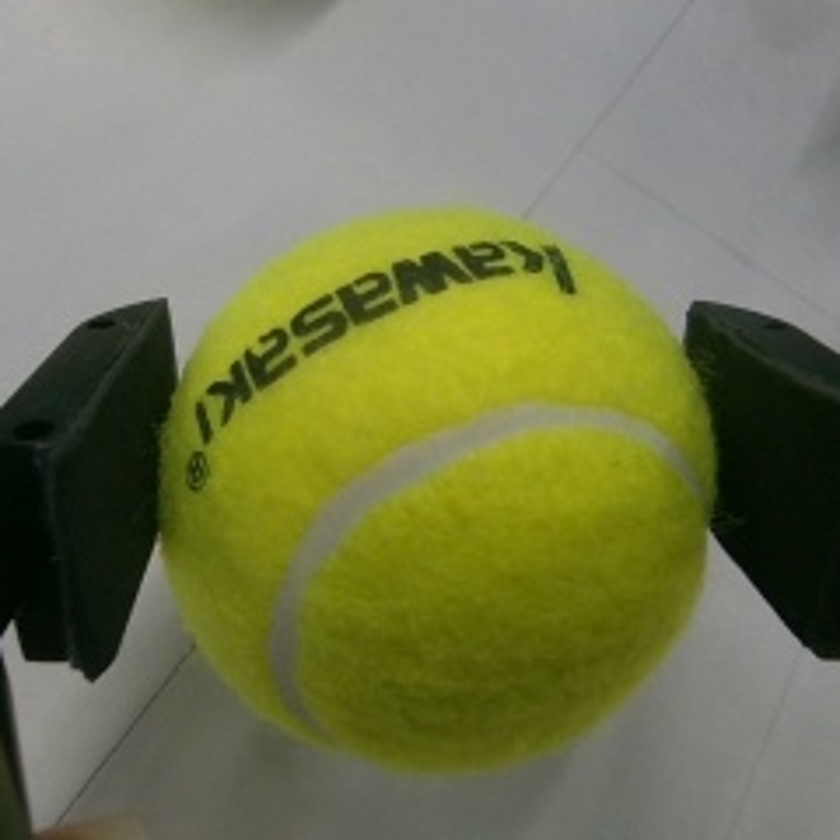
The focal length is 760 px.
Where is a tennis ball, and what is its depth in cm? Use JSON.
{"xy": [435, 446], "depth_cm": 5.9}
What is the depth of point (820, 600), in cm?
7.9
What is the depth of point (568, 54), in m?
0.195
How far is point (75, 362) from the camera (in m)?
0.086
